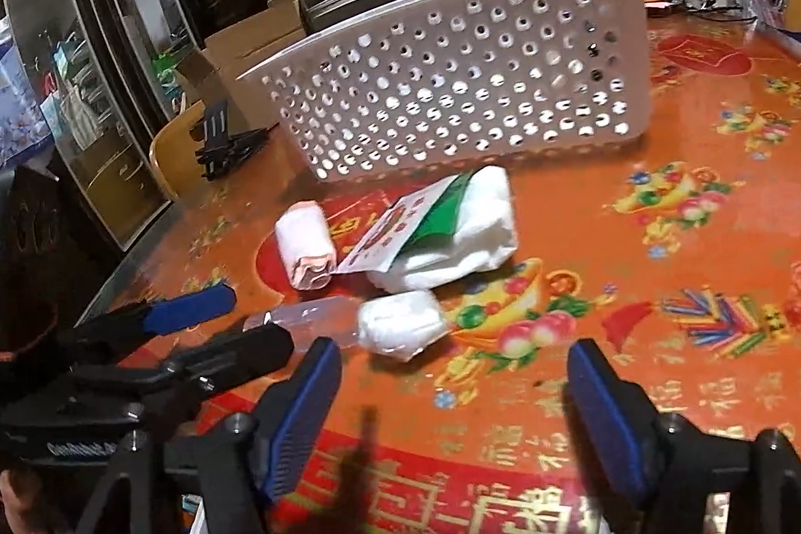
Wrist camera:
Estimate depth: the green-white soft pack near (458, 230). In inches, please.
~6.8 inches
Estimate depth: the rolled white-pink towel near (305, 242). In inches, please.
~8.4 inches
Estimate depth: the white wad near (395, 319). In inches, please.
~5.9 inches
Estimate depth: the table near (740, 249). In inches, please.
~5.9 inches
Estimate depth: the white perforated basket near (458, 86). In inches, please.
~8.7 inches
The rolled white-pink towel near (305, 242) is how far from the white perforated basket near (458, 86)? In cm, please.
~13.1 centimeters
